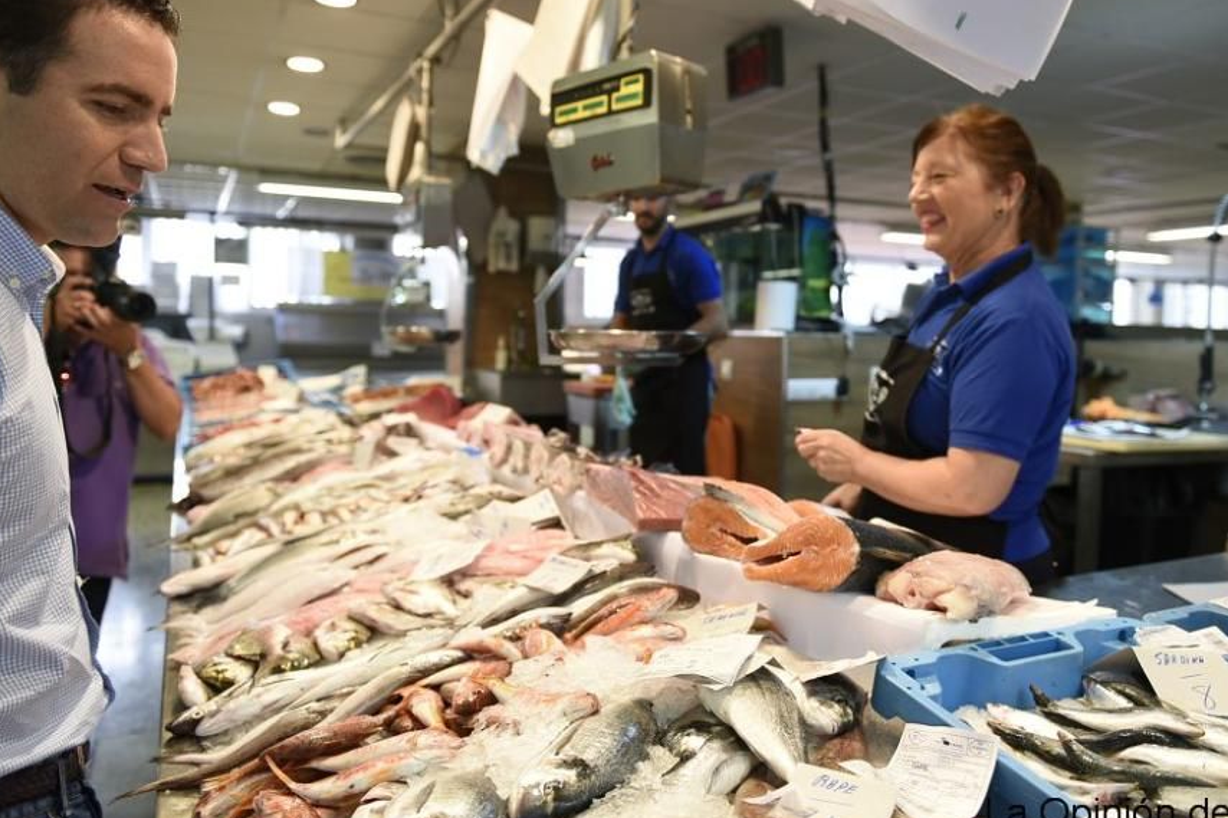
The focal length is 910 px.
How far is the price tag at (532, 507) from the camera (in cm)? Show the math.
Opposite edges: (510, 514), (555, 497)
Real size ~ 13.7 cm
Apparent size = sqrt((555 - 510)**2 + (514 - 497)**2) = 48 px
Distance from the camera = focal length * real size / apparent size = 910 * 13.7 / 48 = 259.7 cm
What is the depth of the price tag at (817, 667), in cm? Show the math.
Opposite edges: (764, 649), (882, 657)
Real size ~ 19.4 cm
Apparent size = sqrt((882 - 764)**2 + (657 - 649)**2) = 118 px
Distance from the camera = focal length * real size / apparent size = 910 * 19.4 / 118 = 149.6 cm
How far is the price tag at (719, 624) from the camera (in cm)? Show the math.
Opposite edges: (680, 624), (758, 612)
Real size ~ 14.3 cm
Apparent size = sqrt((758 - 680)**2 + (624 - 612)**2) = 79 px
Distance from the camera = focal length * real size / apparent size = 910 * 14.3 / 79 = 164.7 cm
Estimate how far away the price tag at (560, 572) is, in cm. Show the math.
Opposite edges: (521, 583), (591, 564)
Real size ~ 15.8 cm
Apparent size = sqrt((591 - 521)**2 + (583 - 564)**2) = 73 px
Distance from the camera = focal length * real size / apparent size = 910 * 15.8 / 73 = 197.0 cm
